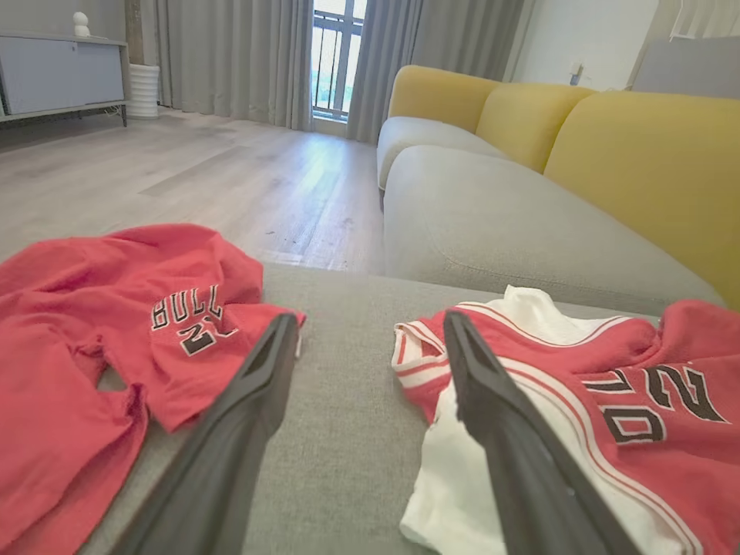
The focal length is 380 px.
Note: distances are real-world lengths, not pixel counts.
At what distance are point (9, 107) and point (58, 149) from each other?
25.3 centimetres

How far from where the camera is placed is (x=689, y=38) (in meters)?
1.338

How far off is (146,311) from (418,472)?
0.645 feet

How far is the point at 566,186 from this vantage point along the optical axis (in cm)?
135.6

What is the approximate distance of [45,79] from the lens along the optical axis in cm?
177.7

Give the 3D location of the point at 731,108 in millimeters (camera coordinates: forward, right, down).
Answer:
(805, 795, -374)

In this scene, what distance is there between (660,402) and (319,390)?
0.724 ft

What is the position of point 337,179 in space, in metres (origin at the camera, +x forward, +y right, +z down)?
(2.185, -0.187, -0.558)

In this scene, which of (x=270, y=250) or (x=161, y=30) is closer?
(x=270, y=250)

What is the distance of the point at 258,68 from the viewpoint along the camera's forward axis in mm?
3290

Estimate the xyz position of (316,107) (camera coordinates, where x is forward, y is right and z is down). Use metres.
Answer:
(3.569, -0.500, -1.587)

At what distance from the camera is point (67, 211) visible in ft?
4.106

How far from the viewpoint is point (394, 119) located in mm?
2404

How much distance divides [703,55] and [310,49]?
282.9 cm

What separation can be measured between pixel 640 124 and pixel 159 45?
3654 millimetres

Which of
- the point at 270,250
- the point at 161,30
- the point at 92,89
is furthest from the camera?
the point at 161,30

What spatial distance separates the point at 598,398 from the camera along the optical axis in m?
0.220

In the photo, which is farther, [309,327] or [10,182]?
[10,182]

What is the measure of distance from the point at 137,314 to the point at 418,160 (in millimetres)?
1095

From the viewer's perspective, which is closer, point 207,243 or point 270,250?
point 207,243

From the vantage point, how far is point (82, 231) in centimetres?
114.9

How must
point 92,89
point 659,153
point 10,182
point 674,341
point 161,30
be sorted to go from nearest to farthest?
point 674,341
point 659,153
point 10,182
point 92,89
point 161,30

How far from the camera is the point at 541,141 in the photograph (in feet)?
5.235
